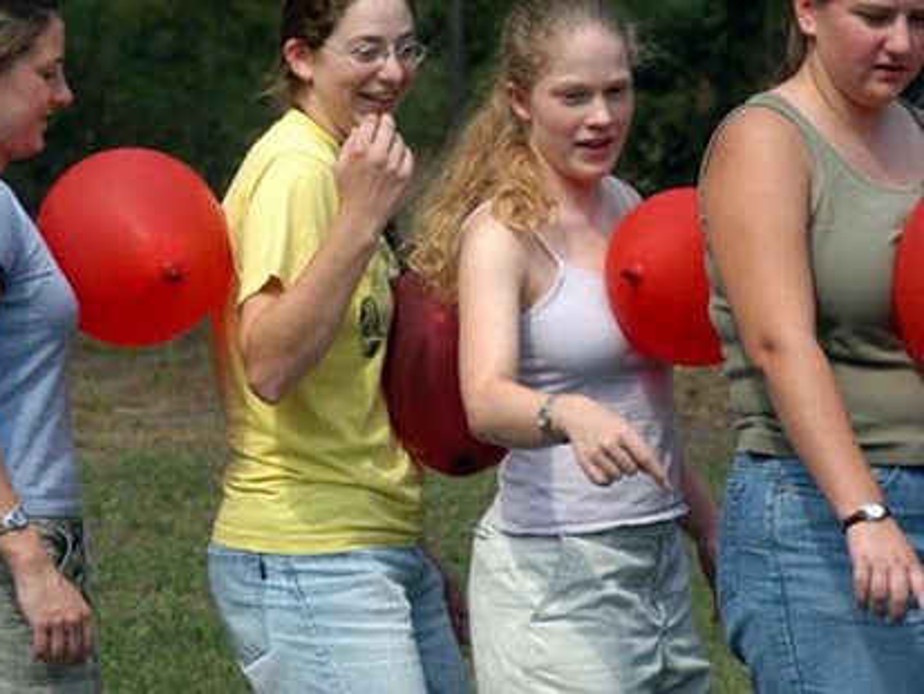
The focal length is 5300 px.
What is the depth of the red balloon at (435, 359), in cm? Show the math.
Edge pixels: (403, 269), (473, 475)
Actual size: about 34.1 cm
Apparent size = sqrt((473 - 403)^2 + (475 - 269)^2) = 218 px
Depth = focal length * actual size / apparent size = 5300 * 34.1 / 218 = 829.0 cm
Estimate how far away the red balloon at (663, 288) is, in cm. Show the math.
Edge pixels: (658, 192), (684, 366)
Actual size: about 26.9 cm
Apparent size = sqrt((684 - 658)^2 + (366 - 192)^2) = 176 px
Depth = focal length * actual size / apparent size = 5300 * 26.9 / 176 = 810.1 cm
